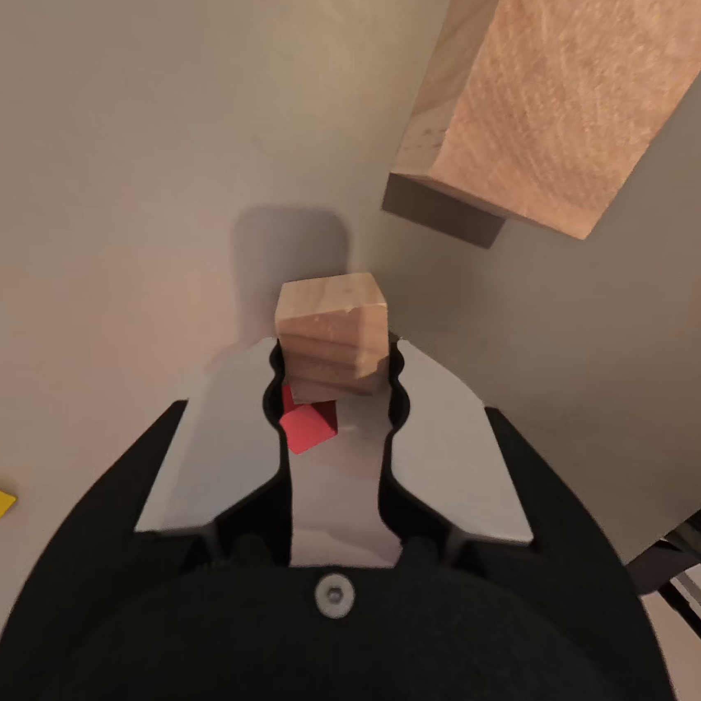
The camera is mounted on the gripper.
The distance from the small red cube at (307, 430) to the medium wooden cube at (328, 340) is 57 mm.
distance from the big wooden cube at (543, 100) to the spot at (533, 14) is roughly 16 mm
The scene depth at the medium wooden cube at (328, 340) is 118 mm.
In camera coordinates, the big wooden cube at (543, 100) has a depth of 82 mm.
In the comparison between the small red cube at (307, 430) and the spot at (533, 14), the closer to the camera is the spot at (533, 14).
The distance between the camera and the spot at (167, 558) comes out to 54 mm.
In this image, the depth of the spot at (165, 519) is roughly 60 mm.
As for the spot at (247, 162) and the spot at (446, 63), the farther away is the spot at (247, 162).
